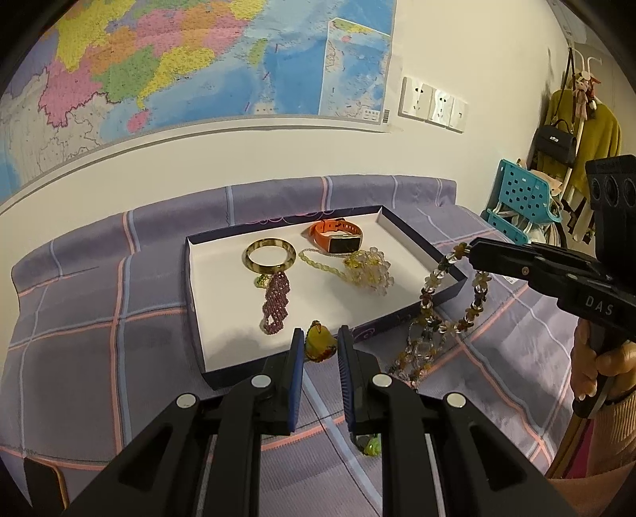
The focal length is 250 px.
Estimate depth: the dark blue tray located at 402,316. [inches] Roughly 8.9 in
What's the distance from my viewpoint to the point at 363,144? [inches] Roughly 16.2 in
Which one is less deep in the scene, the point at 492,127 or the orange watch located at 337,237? The orange watch located at 337,237
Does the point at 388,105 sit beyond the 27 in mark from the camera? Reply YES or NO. NO
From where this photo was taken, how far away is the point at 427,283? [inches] Roughly 6.5 in
